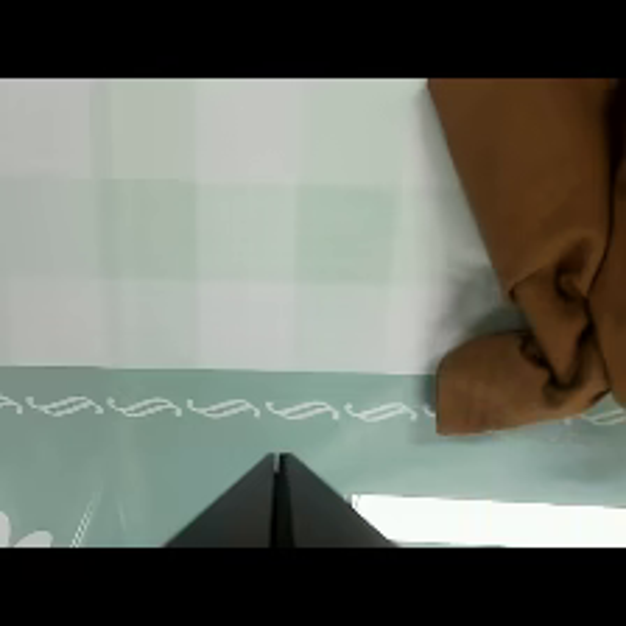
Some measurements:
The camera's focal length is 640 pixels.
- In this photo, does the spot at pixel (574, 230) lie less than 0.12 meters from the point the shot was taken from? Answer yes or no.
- No
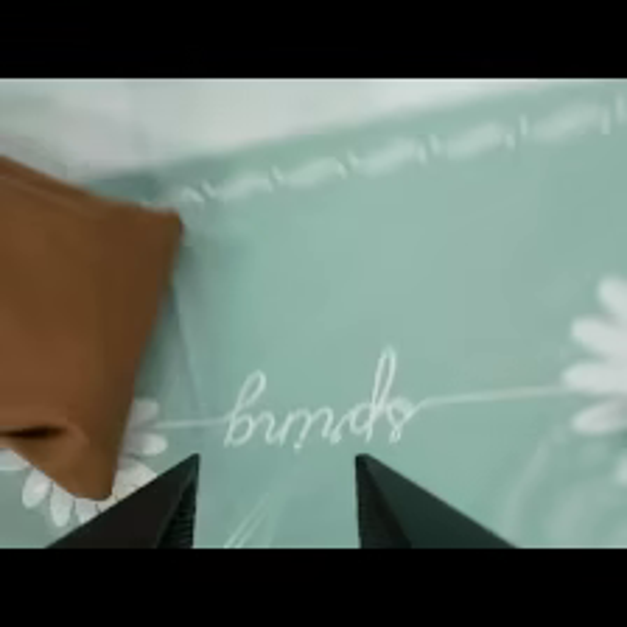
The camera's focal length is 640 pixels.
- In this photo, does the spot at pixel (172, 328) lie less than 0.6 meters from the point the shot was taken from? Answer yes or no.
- Yes
